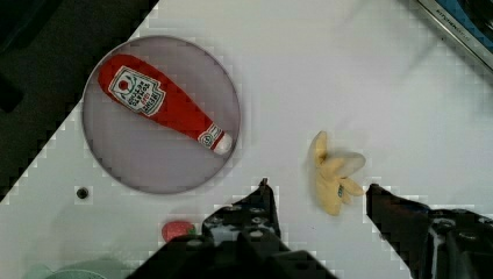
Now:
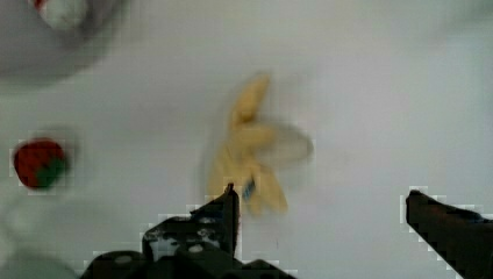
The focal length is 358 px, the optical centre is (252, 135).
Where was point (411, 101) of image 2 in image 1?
[239, 54]
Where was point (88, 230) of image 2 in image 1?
[102, 186]
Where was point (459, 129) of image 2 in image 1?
[267, 59]
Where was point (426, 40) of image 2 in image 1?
[235, 18]
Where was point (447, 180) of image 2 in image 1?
[270, 86]
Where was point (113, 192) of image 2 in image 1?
[106, 161]
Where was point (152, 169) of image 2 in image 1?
[121, 141]
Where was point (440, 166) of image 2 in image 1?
[265, 81]
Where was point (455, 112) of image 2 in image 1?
[262, 51]
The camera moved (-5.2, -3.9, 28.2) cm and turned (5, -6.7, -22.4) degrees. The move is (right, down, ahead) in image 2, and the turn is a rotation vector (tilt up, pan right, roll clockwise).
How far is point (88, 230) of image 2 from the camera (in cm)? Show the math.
In image 1: (102, 186)
Lens distortion: small
Corrected for the turn = (102, 186) rotated by (-5, 6.7, 22.4) degrees = (134, 163)
Parallax in y = 163 - 230 = -67 px
Pixels from centre = 163 - 135 = 28 px
Depth = (focal length × move down - pixels from centre × move ahead) / parallax = (358 × (-3.9) - 28 × 28.2) / (-67) = (-1396.2 - 789.6) / (-67) = -2185.8 / (-67) = 32.6 cm
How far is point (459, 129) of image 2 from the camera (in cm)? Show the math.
In image 1: (267, 59)
Lens distortion: small
Corrected for the turn = (267, 59) rotated by (-5, 6.7, 22.4) degrees = (330, 109)
Parallax in x = 330 - 459 = -129 px
Pixels from centre = 330 - 252 = 78 px
Depth = (focal length × move right - pixels from centre × move ahead) / parallax = (358 × (-5.2) - 78 × 28.2) / (-129) = (-1861.6 - 2199.6) / (-129) = -4061.2 / (-129) = 31.5 cm
